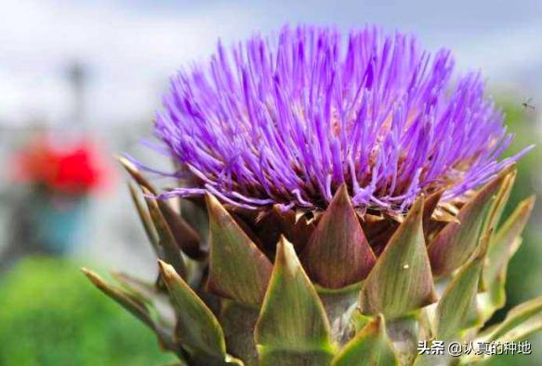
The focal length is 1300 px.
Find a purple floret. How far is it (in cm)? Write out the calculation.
Pixel: (331, 121)
Opposite edges: (158, 118), (504, 127)
Size in the image = √((504 - 158)² + (127 - 118)²) = 346 px
Actual size ≈ 8.0 cm
Depth = focal length · actual size / size in the image = 1300 · 8.0 / 346 = 30.1 cm
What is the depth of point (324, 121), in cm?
29.4
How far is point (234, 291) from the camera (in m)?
0.30
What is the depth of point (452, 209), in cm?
30.7
